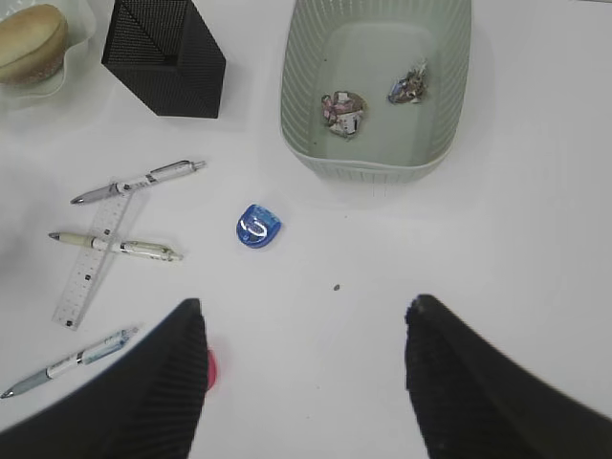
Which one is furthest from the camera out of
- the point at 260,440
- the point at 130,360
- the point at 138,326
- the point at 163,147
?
the point at 163,147

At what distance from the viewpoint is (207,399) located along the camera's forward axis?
0.45 metres

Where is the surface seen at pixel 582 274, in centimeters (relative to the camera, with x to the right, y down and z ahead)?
(24.8, 5.7, 42.5)

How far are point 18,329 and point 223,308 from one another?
0.722 feet

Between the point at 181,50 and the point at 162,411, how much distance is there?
38.7cm

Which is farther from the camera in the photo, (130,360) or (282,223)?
(282,223)

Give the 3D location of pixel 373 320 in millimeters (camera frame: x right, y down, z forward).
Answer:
(62, 103, 442)

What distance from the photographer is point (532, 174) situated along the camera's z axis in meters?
0.45

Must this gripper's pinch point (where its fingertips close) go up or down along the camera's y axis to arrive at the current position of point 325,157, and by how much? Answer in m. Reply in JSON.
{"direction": "up", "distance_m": 0.081}

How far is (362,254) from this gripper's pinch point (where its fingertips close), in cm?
34.1

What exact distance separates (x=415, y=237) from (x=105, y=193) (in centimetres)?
32.7

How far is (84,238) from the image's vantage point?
1.620ft

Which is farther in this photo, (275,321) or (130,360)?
(275,321)

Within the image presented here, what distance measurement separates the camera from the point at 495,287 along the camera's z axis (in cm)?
43.4

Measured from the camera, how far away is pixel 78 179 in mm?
521

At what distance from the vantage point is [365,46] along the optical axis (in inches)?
19.85

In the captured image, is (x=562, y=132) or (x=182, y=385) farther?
(x=562, y=132)

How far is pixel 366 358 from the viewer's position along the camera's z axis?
436mm

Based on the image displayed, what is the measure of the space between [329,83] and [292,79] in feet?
0.25

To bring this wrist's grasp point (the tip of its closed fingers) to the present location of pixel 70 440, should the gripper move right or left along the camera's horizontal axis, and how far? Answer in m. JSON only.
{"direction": "left", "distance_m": 0.031}

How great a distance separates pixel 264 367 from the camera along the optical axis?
447 millimetres

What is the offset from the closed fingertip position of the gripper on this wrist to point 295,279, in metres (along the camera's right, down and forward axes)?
(-0.010, 0.042, 0.340)

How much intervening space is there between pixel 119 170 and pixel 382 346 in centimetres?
33.5

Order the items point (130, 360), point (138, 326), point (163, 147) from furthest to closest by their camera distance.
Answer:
1. point (163, 147)
2. point (138, 326)
3. point (130, 360)

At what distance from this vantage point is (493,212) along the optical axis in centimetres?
44.9

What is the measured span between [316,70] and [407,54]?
0.317 feet

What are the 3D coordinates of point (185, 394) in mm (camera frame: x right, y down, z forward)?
(-26, 38, 99)
